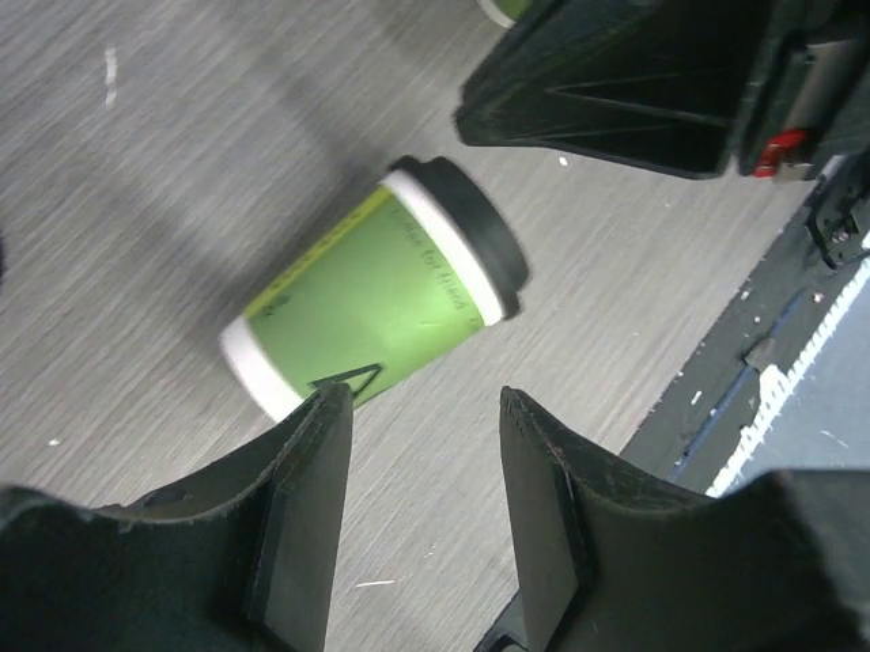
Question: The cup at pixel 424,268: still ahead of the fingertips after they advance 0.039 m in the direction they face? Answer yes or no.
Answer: Yes.

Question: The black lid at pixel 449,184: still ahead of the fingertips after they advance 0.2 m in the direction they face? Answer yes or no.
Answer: No.

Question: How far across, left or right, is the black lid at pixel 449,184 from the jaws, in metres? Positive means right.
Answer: +0.009

